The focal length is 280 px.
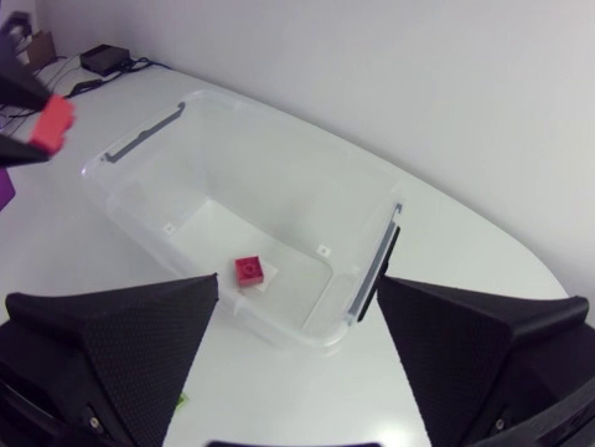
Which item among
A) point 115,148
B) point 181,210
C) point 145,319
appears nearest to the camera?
point 145,319

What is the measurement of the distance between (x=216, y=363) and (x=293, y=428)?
12.0 cm

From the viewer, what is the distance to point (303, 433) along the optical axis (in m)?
0.259

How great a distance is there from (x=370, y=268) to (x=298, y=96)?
0.479m

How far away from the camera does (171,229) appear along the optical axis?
1.296 ft

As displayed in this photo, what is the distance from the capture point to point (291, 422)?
266mm

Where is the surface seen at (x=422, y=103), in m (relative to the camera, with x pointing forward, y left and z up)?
(0.443, -0.226, 0.215)

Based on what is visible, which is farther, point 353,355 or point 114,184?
point 353,355

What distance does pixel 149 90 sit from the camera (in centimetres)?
62.3

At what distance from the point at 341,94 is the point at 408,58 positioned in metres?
0.162

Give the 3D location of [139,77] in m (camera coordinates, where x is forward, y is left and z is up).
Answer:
(0.664, 0.476, 0.428)

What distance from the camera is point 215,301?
0.104 meters

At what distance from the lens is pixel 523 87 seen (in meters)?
0.307

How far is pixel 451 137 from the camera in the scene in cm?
45.3

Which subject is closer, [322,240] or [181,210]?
[322,240]

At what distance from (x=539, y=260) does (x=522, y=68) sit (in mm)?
443

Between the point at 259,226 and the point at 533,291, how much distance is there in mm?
543

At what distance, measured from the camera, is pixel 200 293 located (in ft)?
0.297

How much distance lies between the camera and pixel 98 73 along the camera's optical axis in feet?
2.215

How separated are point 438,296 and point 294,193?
0.916 ft

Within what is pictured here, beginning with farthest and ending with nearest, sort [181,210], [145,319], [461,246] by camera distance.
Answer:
[461,246] → [181,210] → [145,319]

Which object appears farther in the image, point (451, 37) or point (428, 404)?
point (451, 37)

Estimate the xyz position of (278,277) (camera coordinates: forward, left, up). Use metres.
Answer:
(0.374, 0.026, -0.073)
